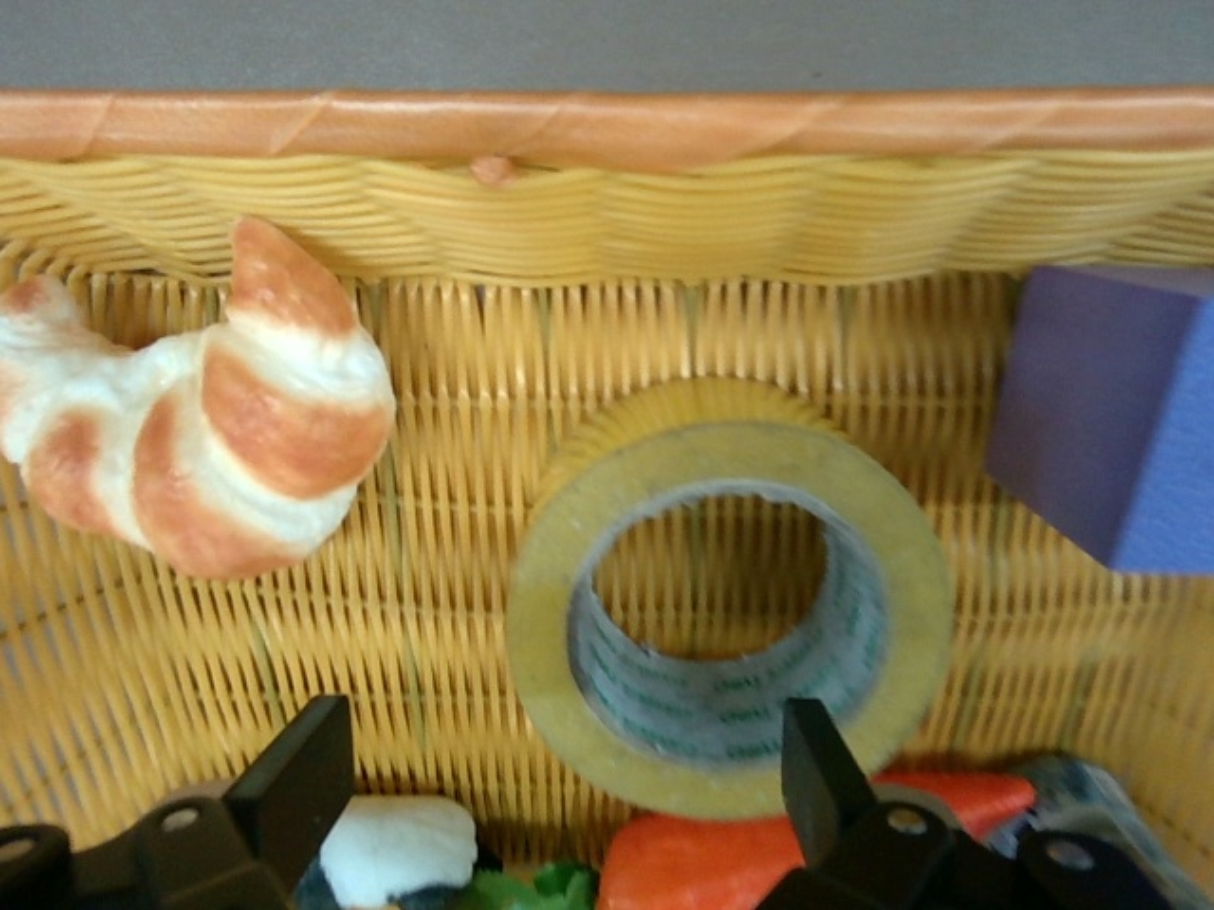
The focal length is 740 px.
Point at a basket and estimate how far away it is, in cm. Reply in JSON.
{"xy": [545, 254], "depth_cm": 18.5}
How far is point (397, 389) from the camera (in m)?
0.213
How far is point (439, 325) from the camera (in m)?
0.207
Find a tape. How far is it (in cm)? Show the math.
Pixel: (676, 734)
Opposite edges: (526, 536), (942, 675)
Size in the image = √((942 − 526)² + (675 − 536)²) = 439 px
True size ≈ 11.1 cm
Distance = focal length × true size ÷ size in the image = 740 × 11.1 ÷ 439 = 18.7 cm
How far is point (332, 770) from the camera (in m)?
0.142
